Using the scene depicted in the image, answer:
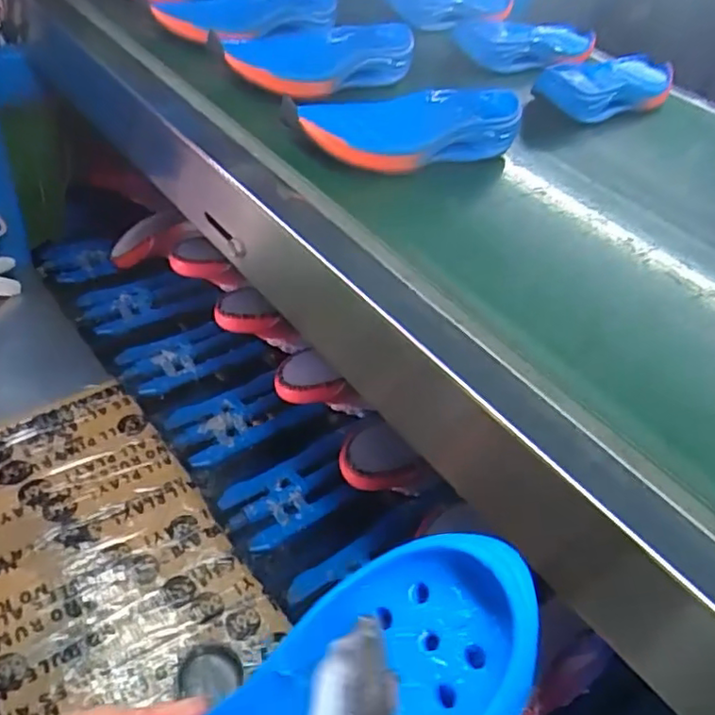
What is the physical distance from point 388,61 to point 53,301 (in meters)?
0.595

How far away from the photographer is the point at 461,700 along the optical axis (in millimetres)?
229

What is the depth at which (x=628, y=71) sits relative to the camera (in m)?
0.775

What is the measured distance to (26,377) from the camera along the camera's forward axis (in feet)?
2.903

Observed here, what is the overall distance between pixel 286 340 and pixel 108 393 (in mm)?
242

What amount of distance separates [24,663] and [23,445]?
0.250 meters

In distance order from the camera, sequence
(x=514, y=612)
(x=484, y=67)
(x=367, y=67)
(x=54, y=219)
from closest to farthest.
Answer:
(x=514, y=612)
(x=367, y=67)
(x=484, y=67)
(x=54, y=219)

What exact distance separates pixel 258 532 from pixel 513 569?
0.544 m

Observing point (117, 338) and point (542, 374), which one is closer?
point (542, 374)

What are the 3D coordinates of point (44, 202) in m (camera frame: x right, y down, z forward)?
(-0.534, -0.265, 1.053)

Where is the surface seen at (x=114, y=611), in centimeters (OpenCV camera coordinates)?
(-23.7, 24.8, 60.1)

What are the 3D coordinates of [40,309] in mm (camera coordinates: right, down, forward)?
(-463, -70, 901)

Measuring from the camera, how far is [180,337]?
36.30 inches

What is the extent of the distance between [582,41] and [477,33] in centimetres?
19.1

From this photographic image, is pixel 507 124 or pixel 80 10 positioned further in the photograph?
pixel 80 10

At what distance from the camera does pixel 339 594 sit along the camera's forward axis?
0.247 meters

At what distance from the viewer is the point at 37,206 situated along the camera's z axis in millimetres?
1067

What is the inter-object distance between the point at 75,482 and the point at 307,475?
0.268 m

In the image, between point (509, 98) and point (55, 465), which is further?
point (55, 465)

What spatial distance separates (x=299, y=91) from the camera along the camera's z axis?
602 millimetres

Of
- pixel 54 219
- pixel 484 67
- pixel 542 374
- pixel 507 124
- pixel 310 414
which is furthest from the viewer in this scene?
pixel 54 219

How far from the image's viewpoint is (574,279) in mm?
474

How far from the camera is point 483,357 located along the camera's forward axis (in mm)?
385
